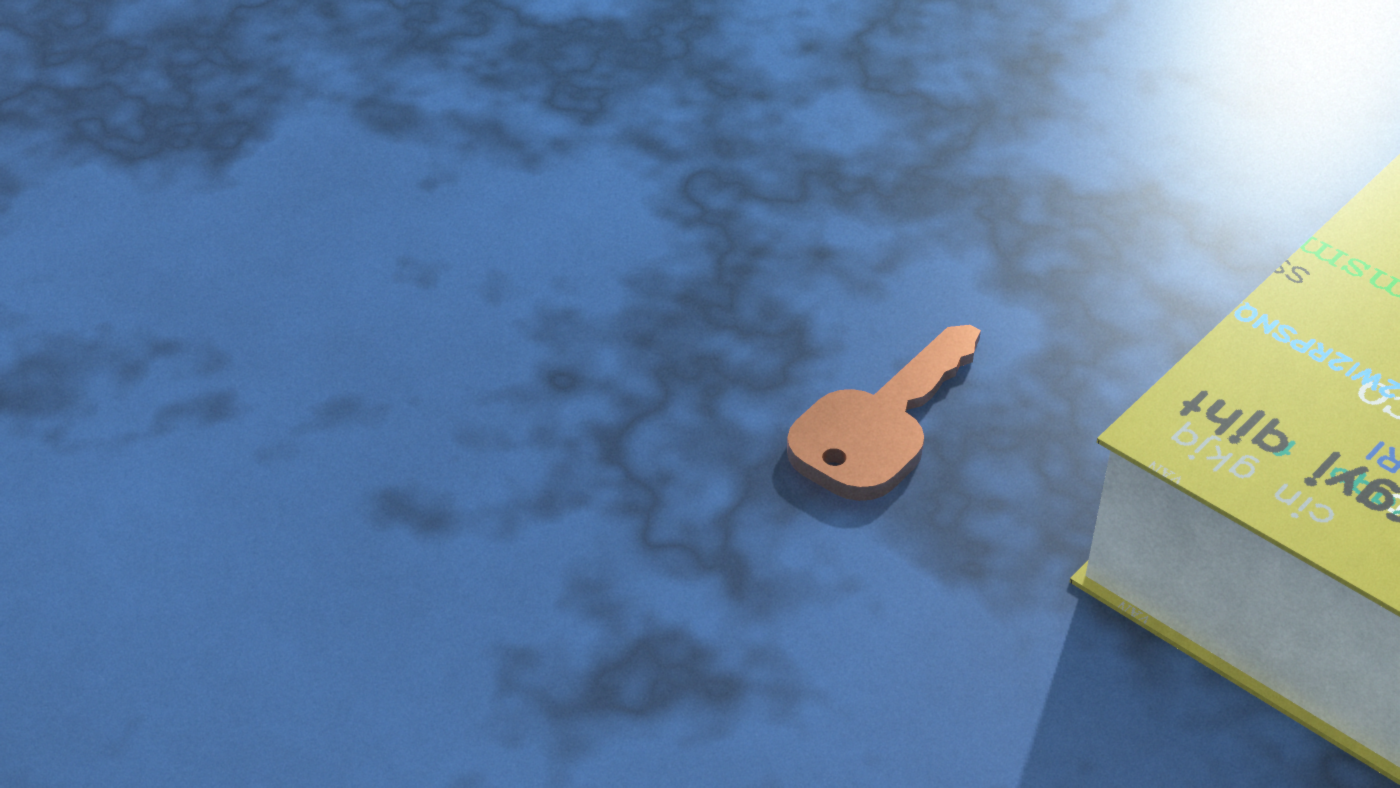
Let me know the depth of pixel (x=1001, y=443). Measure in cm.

Along the camera's viewing axis, pixel (x=1001, y=443) is 37.3 cm out.

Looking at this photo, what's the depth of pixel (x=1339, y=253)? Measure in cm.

The distance between the camera and pixel (x=1339, y=253) comes out to 35.9 cm.

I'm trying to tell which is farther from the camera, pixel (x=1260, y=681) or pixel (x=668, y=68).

Out of pixel (x=1260, y=681) and pixel (x=668, y=68), the one further from the camera is pixel (x=668, y=68).

